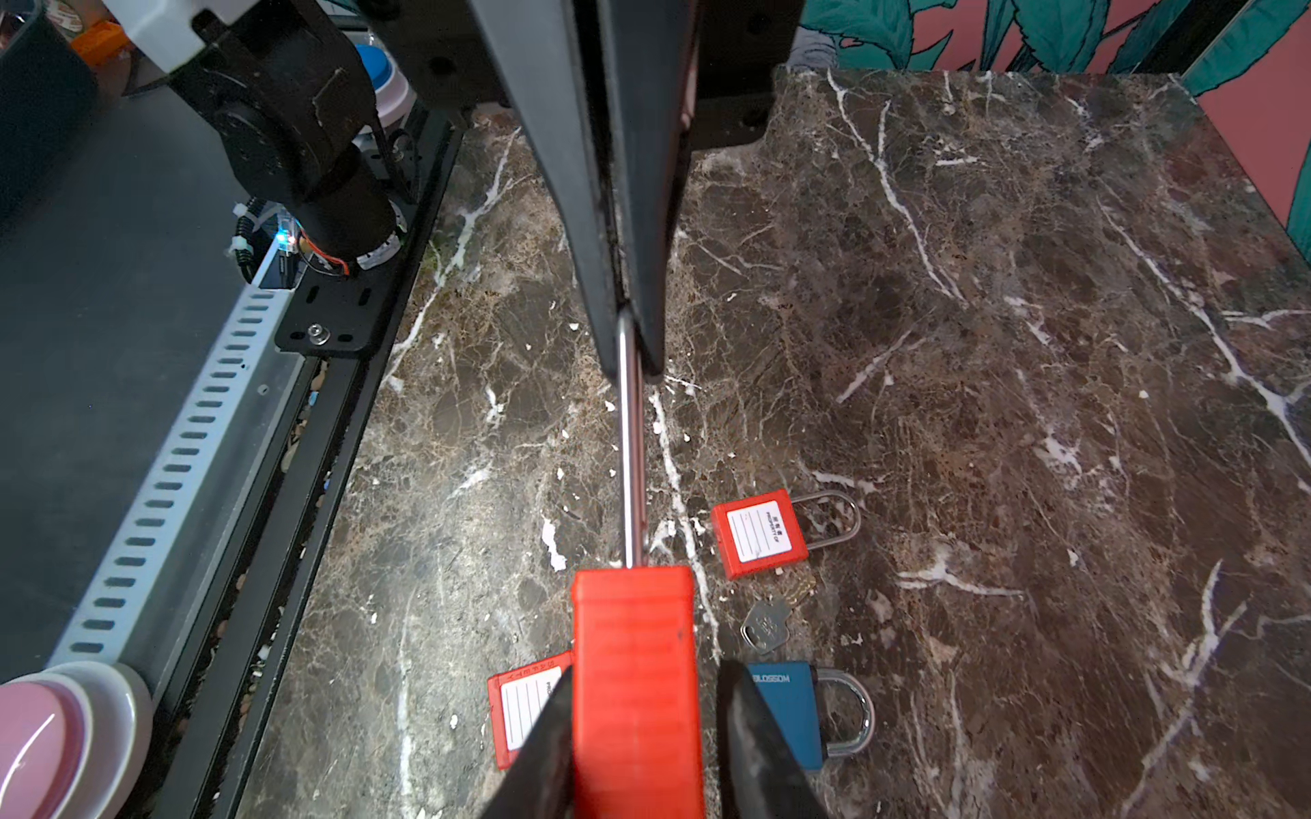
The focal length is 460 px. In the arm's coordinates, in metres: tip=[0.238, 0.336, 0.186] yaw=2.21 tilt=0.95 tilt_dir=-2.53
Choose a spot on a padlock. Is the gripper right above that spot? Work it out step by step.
Padlock: at (758, 530)
Where the gripper would land: (644, 684)
Error right in the picture ≈ 0.069 m
Error up in the picture ≈ 0.071 m
Picture right, in the arm's axes = (cos(yaw), sin(yaw)) = (cos(2.21), sin(2.21)) = (-0.597, 0.803)
Picture up, in the arm's axes = (-sin(yaw), cos(yaw)) = (-0.803, -0.597)
Move = error right × picture right + error up × picture up = 0.069 × (-0.597, 0.803) + 0.071 × (-0.803, -0.597) = (-0.098, 0.013) m
Goal = tip + move = (0.238, 0.336) + (-0.098, 0.013) = (0.140, 0.349) m
Distance to move = √((-0.098)² + 0.013²) = 0.099 m
Lined up (within 0.02 m)? 0.099 ≥ 0.02, so no
